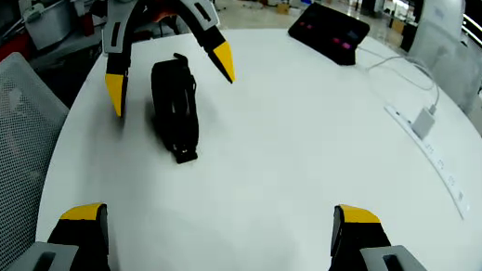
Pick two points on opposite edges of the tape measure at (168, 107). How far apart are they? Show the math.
Real size ≈ 4.7 cm
Opposite edges: (154, 109), (196, 106)
Size in pixels = √((196 - 154)² + (109 - 106)²) = 42 px
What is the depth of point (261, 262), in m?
0.126
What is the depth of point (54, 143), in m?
0.247
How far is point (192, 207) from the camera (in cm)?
16.7
